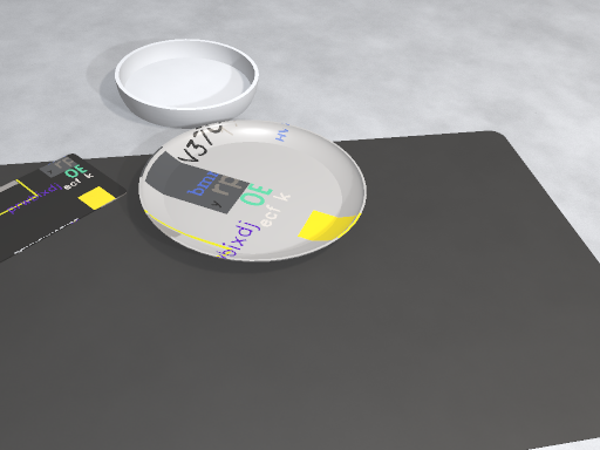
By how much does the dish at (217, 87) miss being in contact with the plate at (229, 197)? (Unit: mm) 9
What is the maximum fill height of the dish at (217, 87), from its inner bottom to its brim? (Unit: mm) 13
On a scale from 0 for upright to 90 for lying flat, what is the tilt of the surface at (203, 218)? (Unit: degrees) 90
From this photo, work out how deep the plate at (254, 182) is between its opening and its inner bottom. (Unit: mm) 8
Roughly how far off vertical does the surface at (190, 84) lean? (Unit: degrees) 90
